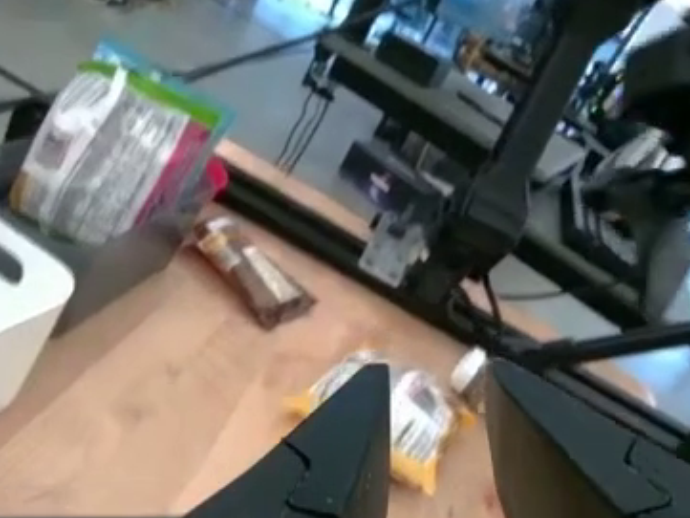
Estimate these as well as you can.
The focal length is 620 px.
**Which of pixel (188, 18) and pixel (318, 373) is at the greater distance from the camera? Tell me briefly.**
Pixel (188, 18), it's more distant.

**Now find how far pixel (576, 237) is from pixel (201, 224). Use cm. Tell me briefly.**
Around 60.5 cm.

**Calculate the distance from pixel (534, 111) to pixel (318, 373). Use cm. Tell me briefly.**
My estimate is 33.7 cm.

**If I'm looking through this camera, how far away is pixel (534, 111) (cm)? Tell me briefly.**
I'd say 61.4 cm.

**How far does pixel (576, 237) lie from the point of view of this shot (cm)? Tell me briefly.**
93.3 cm.

